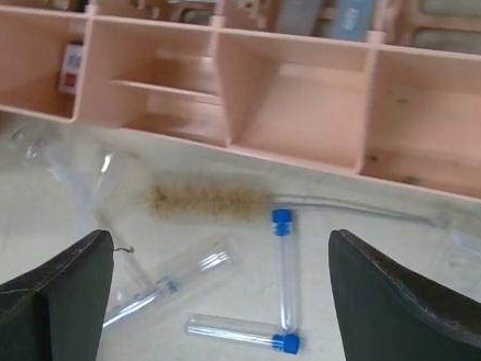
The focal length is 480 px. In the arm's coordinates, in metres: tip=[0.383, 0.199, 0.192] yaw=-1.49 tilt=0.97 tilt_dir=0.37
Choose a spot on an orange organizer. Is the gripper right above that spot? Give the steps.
Orange organizer: pixel (300, 106)
Going straight down, the gripper lands at: (325, 218)
Gap right in the image ~ -0.010 m
Gap up in the image ~ 0.069 m
Image right, in the arm's axes = (cos(yaw), sin(yaw)) = (cos(-1.49), sin(-1.49)) = (0.081, -0.997)
Image up, in the arm's axes = (-sin(yaw), cos(yaw)) = (0.997, 0.081)
Move = gap right * image right + gap up * image up = -0.010 * (0.081, -0.997) + 0.069 * (0.997, 0.081) = (0.068, 0.016) m
Goal = tip + move = (0.383, 0.199) + (0.068, 0.016) = (0.451, 0.215) m
Distance to move = sqrt(0.068**2 + 0.016**2) = 0.070 m
Lined up (within 0.02 m)? 0.070 >= 0.02, so no
